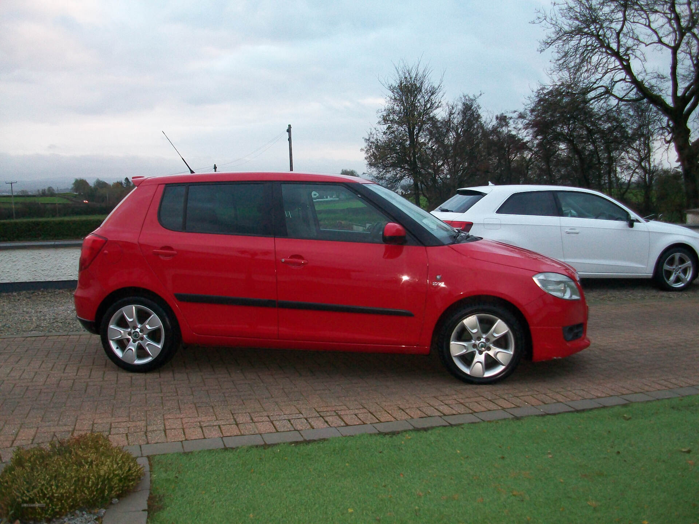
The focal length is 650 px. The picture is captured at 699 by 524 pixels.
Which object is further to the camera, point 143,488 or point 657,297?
point 657,297

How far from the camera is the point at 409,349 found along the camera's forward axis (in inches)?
207

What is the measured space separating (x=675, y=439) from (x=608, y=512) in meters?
1.26

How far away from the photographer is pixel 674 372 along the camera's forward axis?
18.7 ft

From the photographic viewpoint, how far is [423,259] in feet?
17.1

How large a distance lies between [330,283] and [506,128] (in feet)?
97.9

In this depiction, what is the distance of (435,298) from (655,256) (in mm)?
6267

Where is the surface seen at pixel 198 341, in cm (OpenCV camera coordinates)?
(-128, 68, 549)

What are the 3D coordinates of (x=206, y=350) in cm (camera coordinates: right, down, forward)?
(-143, 89, 647)

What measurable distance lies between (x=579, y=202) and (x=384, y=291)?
5849mm

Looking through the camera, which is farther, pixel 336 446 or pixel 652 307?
pixel 652 307

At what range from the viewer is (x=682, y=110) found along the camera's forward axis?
93.2 feet

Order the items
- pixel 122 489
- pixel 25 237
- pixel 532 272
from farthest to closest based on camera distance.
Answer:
pixel 25 237 → pixel 532 272 → pixel 122 489

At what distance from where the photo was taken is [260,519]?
3.07m

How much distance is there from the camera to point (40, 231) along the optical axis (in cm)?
3412

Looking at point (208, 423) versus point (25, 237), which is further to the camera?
point (25, 237)

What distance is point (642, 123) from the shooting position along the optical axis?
96.0 feet

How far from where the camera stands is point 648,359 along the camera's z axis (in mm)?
6172

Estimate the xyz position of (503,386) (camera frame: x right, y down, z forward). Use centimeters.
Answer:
(127, 103, 532)

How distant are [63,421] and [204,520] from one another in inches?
73.1

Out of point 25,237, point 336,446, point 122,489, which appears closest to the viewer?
point 122,489

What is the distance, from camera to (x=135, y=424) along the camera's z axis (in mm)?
4379

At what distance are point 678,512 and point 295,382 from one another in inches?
120
